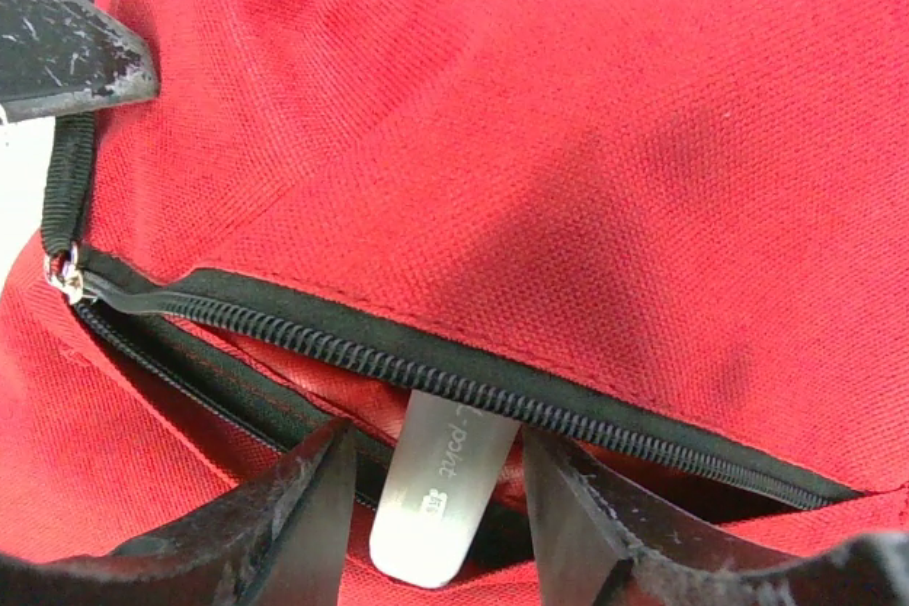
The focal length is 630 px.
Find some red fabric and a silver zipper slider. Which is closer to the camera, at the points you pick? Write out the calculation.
Red fabric: at (698, 201), depth ≈ 10.8 cm
Silver zipper slider: at (64, 275), depth ≈ 14.4 cm
Depths: 10.8 < 14.4
Closer: red fabric
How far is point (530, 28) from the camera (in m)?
0.11
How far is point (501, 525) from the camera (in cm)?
15.8
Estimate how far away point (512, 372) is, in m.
0.10
